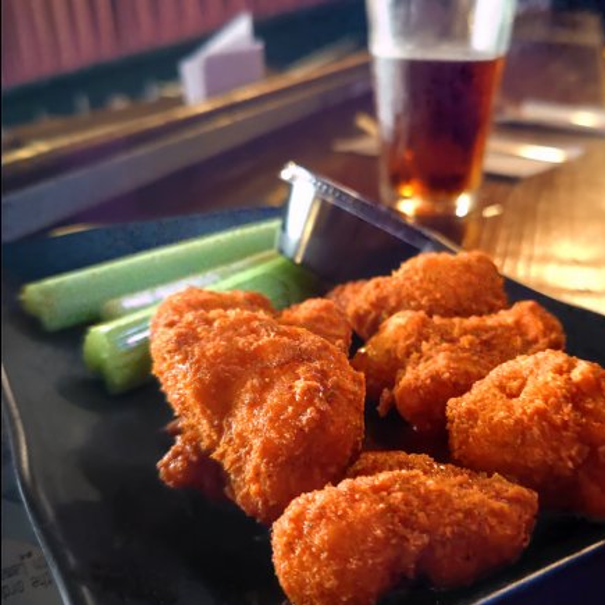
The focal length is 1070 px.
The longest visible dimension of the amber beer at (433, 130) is 9 cm.
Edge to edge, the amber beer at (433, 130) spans 6 cm.
